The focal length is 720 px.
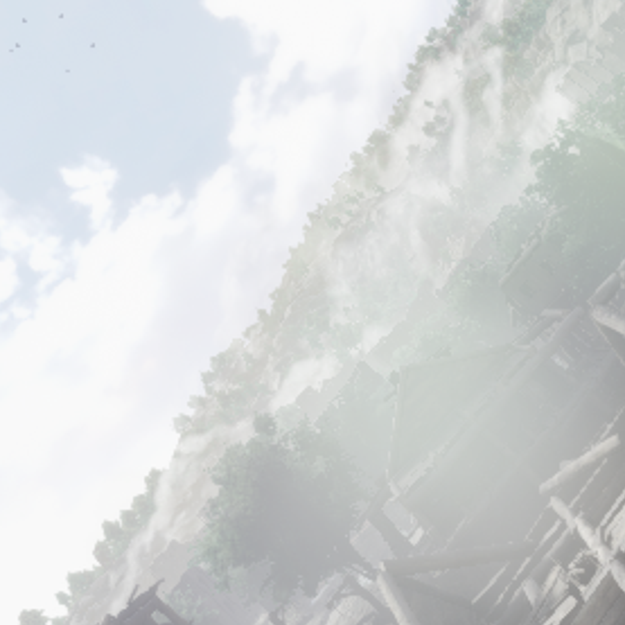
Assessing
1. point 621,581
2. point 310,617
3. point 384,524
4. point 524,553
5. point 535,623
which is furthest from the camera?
point 310,617

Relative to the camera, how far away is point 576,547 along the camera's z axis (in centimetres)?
1948

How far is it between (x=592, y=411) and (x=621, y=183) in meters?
12.2

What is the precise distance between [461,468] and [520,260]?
45.5 feet

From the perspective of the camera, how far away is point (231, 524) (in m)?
42.6

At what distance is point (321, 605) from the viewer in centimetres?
7691

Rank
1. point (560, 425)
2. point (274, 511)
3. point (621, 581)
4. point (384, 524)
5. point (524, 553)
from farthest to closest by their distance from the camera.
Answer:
point (274, 511), point (384, 524), point (560, 425), point (524, 553), point (621, 581)

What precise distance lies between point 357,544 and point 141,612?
48.6 m

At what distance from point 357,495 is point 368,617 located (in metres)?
12.6

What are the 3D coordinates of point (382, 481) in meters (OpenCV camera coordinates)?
(3.86, 8.51, 38.70)

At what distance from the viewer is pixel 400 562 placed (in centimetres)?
2046

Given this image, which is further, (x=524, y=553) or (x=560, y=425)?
(x=560, y=425)

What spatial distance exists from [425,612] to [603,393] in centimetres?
2254

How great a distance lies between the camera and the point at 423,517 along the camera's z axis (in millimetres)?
31509

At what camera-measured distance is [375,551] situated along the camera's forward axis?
249 ft

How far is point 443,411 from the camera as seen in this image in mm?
34507

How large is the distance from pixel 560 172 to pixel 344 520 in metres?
22.7

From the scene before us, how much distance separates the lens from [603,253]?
36.8 metres

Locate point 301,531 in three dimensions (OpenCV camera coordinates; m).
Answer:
(-0.35, 12.28, 43.83)

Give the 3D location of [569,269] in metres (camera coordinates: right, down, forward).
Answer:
(14.74, -2.55, 39.89)

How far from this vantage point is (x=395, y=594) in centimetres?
1945

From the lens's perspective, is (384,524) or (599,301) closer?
(599,301)

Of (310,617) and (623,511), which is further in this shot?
(310,617)
